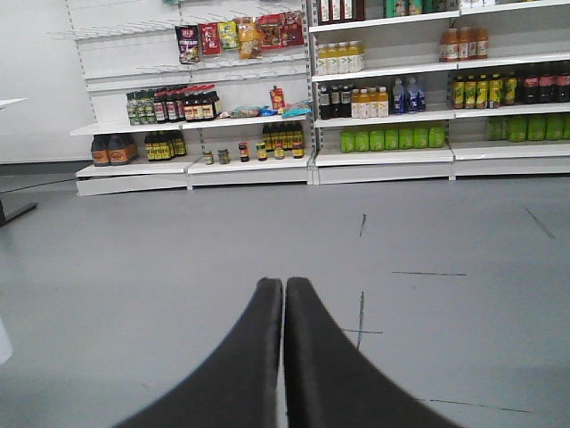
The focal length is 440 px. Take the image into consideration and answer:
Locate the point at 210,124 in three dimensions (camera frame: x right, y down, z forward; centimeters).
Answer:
(-49.0, -51.9, 300.2)

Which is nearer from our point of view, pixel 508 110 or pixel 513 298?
pixel 513 298

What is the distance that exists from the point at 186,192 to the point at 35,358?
167.8 centimetres

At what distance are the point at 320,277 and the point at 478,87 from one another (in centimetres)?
166.5

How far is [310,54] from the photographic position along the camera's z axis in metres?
3.045

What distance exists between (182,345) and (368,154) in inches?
74.39

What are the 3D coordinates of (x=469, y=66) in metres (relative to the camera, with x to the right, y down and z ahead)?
(1.117, -0.801, 2.644)

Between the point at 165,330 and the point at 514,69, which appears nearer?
the point at 165,330

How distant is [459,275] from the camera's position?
1.789 m

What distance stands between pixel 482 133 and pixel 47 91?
3.320 m

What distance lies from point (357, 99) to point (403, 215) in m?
0.868

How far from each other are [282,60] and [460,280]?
201.3 centimetres

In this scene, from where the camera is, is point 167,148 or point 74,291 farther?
point 167,148

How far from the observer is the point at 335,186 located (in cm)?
289.8

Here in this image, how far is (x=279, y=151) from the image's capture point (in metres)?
3.094

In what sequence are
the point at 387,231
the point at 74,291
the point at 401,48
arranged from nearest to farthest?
1. the point at 74,291
2. the point at 387,231
3. the point at 401,48

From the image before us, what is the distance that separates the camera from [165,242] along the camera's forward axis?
2381mm

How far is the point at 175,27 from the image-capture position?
10.224 ft

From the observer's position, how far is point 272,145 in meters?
3.192

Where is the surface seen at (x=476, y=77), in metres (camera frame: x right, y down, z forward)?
(1.207, -0.768, 2.753)

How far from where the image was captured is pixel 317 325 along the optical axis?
0.295ft

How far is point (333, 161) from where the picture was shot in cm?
293.6

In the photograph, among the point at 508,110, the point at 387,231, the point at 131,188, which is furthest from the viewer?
the point at 131,188
